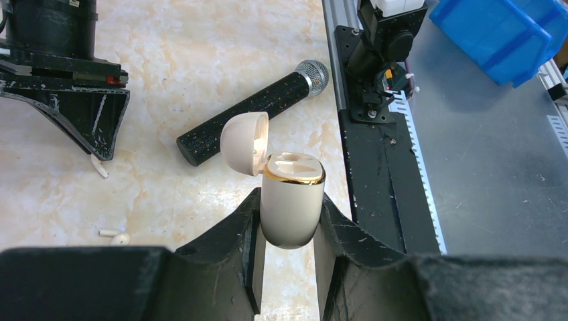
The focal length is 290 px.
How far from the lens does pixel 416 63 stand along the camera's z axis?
0.543 m

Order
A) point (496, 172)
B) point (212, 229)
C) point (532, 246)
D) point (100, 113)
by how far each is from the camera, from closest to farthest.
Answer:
point (212, 229) < point (100, 113) < point (532, 246) < point (496, 172)

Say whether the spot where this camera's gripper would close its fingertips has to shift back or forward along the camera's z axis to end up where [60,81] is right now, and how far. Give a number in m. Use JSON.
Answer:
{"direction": "forward", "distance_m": 0.076}

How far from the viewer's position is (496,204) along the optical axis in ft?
1.472

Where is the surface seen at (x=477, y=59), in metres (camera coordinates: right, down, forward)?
(0.387, -0.207, 0.588)

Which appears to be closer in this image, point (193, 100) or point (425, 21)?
point (193, 100)

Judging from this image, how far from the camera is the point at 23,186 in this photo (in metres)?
0.285

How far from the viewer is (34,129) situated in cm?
31.0

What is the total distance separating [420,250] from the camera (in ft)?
1.231

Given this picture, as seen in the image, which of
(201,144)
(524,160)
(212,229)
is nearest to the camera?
(212,229)

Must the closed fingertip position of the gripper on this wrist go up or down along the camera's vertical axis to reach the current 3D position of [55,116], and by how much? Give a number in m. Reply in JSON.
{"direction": "up", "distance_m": 0.057}

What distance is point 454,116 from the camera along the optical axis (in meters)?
0.510

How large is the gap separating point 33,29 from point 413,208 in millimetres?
441

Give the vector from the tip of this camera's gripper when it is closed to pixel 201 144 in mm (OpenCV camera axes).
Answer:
(-96, -37, 170)

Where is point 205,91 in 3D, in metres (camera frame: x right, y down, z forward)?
(-0.112, -0.094, 0.391)

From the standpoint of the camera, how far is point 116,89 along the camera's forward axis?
269 millimetres

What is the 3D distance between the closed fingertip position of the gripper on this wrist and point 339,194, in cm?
24.5

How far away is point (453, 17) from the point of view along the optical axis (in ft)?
1.901

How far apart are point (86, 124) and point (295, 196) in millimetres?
264

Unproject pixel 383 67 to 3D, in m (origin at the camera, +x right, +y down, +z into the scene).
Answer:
(0.140, -0.137, 0.426)

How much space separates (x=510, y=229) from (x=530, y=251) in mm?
42

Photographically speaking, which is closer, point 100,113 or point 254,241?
point 254,241

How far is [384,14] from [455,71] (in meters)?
0.318

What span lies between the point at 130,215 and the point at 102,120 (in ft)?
0.332

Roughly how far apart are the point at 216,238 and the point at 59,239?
0.922ft

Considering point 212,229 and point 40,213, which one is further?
point 40,213

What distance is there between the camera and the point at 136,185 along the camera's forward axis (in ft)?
1.035
